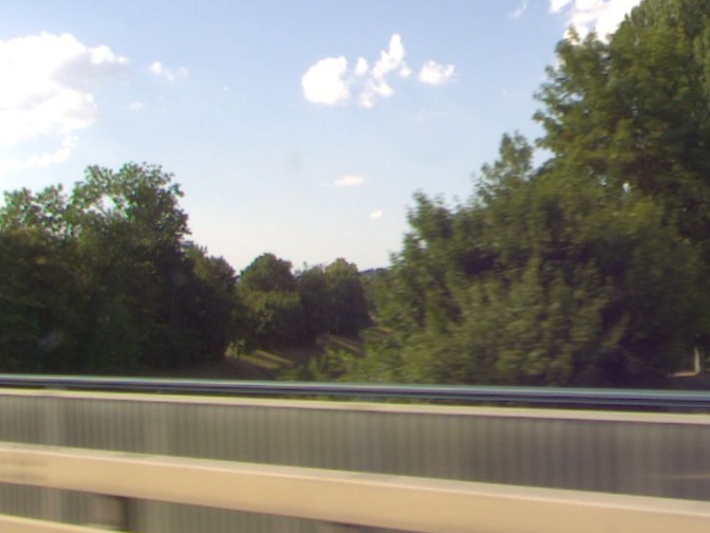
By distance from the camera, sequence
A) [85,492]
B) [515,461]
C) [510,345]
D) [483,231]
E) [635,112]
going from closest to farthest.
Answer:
[515,461], [85,492], [510,345], [483,231], [635,112]

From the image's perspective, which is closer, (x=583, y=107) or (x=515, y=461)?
(x=515, y=461)

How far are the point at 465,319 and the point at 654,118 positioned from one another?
63.7 feet

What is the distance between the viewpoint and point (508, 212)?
2679 centimetres

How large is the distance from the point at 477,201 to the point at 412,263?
7.75 feet

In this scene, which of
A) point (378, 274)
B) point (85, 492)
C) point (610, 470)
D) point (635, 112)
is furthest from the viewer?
point (635, 112)

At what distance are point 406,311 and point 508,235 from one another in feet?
11.4

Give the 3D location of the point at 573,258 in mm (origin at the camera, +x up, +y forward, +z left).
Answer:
(216, 26020, -5589)

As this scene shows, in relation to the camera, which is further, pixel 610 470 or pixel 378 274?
pixel 378 274

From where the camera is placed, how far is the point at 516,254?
85.0 feet

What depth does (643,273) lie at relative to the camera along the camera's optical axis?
1083 inches

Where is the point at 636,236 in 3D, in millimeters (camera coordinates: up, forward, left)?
(818, 27432, -7642)

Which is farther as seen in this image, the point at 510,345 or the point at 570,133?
the point at 570,133

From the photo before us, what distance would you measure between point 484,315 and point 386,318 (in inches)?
239

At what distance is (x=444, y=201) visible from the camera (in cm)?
2820

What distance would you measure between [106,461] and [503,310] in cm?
1983

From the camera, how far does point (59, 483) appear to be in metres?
6.50

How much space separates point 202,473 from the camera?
415cm

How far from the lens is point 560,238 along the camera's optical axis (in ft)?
85.5

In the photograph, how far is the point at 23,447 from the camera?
16.2ft

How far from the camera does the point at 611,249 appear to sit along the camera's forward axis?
1090 inches

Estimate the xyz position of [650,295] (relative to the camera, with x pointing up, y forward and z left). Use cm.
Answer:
(-70, 2609, -765)

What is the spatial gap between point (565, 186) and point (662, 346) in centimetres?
583
